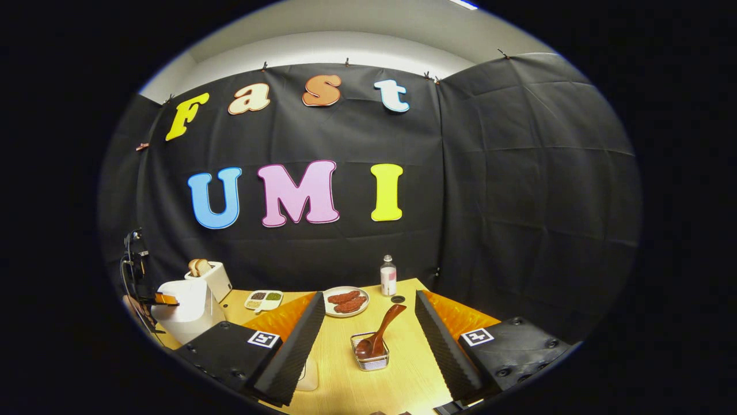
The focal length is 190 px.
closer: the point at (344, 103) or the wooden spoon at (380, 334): the wooden spoon at (380, 334)
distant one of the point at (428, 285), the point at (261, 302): the point at (428, 285)
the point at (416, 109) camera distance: 964 millimeters
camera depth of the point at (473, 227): 847 millimeters
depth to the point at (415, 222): 966 millimeters
